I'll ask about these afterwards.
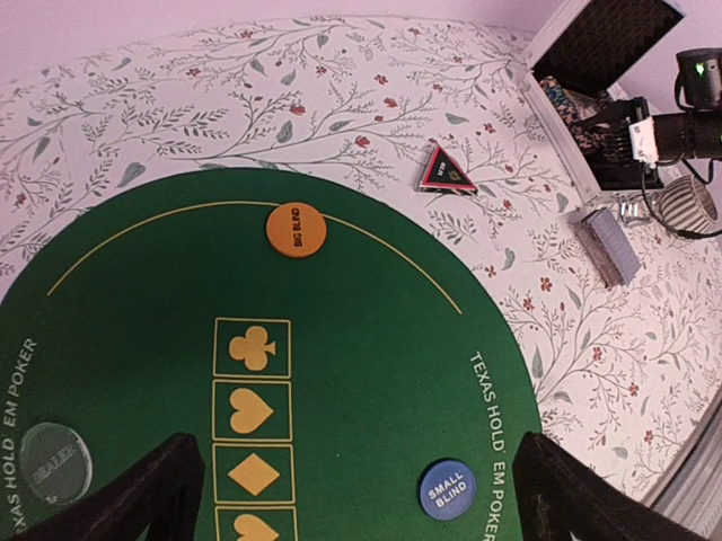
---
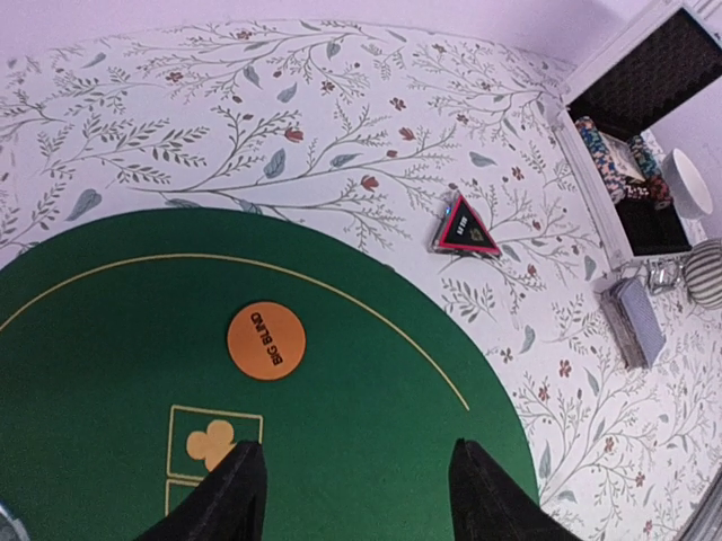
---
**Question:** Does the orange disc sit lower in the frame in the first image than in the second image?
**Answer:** no

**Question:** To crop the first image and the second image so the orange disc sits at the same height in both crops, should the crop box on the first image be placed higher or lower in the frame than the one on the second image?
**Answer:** higher

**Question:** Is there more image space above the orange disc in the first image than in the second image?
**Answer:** no

